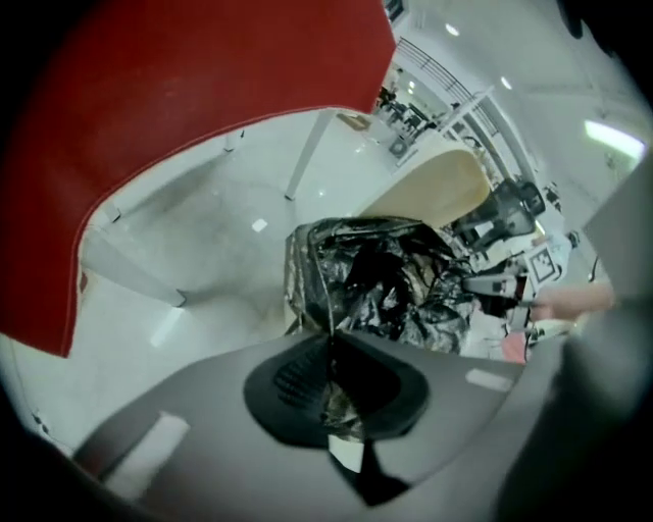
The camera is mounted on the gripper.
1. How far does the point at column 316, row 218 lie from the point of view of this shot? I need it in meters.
The camera is 0.832 meters from the point at column 316, row 218.
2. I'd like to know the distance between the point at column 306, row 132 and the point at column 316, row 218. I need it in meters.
~1.113 meters
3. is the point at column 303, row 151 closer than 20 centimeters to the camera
no
